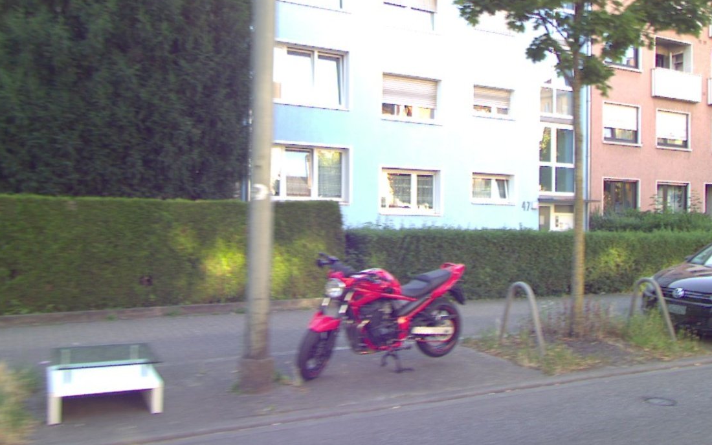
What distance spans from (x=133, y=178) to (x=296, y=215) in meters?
2.90

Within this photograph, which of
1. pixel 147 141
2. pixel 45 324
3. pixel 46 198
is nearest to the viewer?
pixel 45 324

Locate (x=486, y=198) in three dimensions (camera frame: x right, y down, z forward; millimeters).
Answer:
(4292, -784, 21227)

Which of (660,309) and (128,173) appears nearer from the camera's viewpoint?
(660,309)

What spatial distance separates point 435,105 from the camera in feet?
67.1

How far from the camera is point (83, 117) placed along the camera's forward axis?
1024cm

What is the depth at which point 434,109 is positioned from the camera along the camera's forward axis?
2045 centimetres

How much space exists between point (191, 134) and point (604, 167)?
17.8 meters

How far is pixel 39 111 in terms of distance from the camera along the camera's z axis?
9887mm

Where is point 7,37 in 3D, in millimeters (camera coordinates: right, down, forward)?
(-5588, -2851, 10040)

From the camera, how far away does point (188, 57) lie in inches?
434

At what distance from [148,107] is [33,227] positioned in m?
2.81

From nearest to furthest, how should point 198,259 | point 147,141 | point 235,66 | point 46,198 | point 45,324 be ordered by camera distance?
point 45,324
point 46,198
point 198,259
point 147,141
point 235,66

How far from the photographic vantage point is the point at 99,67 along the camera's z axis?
33.2 ft

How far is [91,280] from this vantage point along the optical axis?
362 inches

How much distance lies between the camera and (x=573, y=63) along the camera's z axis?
7.90 meters

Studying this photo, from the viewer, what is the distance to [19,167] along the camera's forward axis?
392 inches

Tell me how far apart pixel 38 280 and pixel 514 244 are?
27.5 ft

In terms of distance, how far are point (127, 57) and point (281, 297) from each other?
4.67 m

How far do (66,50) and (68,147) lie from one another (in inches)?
60.0

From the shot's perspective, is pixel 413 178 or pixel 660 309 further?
pixel 413 178

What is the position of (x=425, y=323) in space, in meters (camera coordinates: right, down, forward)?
(0.73, 1.02, 6.76)

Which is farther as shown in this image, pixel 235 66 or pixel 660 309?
pixel 235 66
